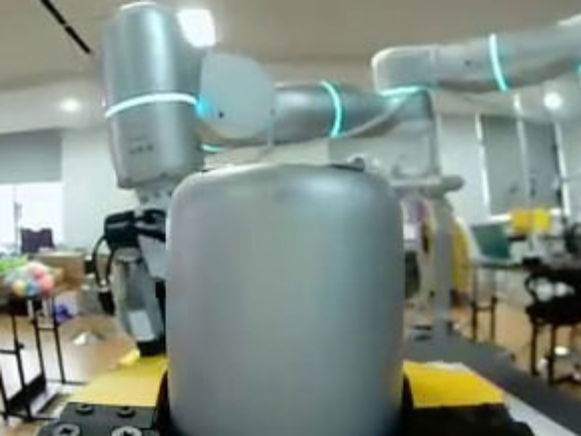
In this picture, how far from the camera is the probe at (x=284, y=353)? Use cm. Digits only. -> 7.3
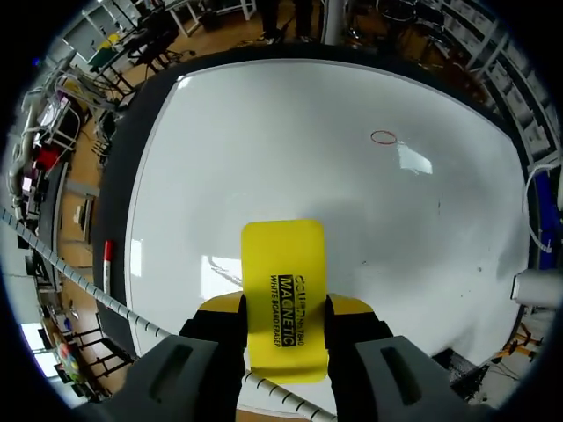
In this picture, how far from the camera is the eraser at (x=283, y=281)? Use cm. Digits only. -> 9.4
